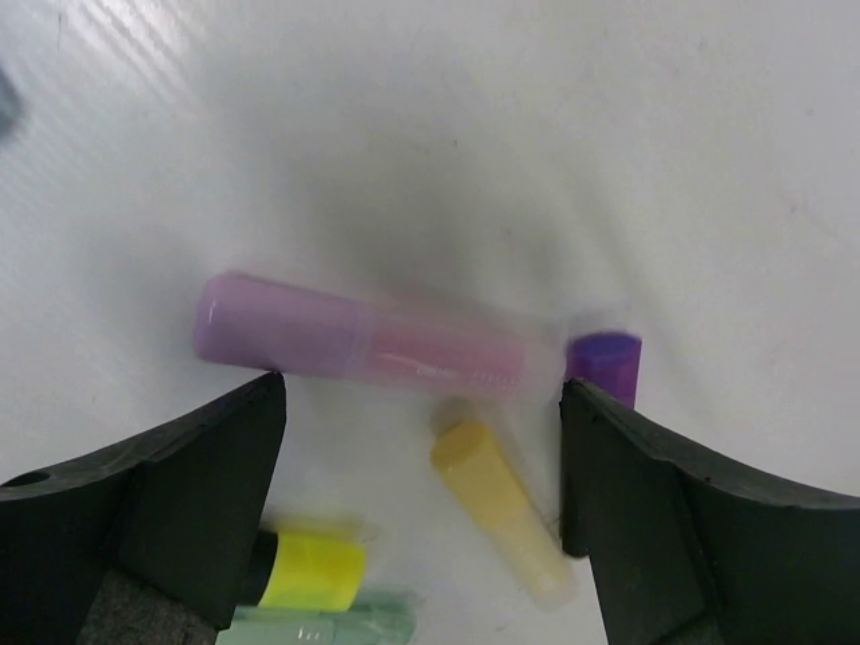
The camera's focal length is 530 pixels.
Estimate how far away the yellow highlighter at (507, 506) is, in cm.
20.1
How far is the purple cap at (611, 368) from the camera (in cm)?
19.2
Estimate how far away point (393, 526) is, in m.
0.20
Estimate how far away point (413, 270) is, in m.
0.16
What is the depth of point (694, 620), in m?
0.07
